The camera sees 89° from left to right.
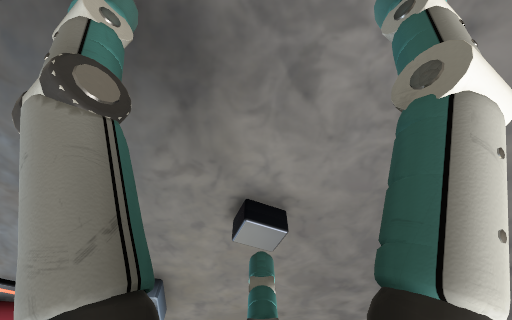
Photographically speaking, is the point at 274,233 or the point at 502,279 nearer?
the point at 502,279

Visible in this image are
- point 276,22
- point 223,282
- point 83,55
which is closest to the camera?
point 83,55

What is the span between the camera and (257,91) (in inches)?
8.03

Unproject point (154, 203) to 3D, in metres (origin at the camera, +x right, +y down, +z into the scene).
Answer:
(-0.107, 0.046, 0.276)

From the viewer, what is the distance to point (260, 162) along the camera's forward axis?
0.802ft

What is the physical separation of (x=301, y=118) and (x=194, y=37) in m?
0.10

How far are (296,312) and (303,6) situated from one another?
428mm

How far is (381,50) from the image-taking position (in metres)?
0.19

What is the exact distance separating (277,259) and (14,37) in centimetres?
32.6

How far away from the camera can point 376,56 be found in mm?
189

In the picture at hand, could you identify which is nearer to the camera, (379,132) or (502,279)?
(502,279)

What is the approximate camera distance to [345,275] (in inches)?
14.08

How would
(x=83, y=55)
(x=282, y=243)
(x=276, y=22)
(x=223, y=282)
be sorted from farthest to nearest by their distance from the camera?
(x=223, y=282)
(x=282, y=243)
(x=276, y=22)
(x=83, y=55)

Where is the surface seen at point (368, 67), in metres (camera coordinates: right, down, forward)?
(0.083, -0.068, 0.193)

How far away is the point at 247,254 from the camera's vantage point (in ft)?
1.08

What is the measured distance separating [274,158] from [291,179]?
0.03 metres

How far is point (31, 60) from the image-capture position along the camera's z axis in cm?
19.0

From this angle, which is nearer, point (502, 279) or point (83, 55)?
point (502, 279)

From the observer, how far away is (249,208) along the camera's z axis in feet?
0.85

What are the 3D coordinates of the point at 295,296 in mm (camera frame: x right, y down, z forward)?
(59, 203, 391)

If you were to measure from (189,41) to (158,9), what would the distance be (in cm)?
2.6

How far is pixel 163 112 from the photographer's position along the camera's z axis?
21.4 centimetres

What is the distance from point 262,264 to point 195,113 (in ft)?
0.42
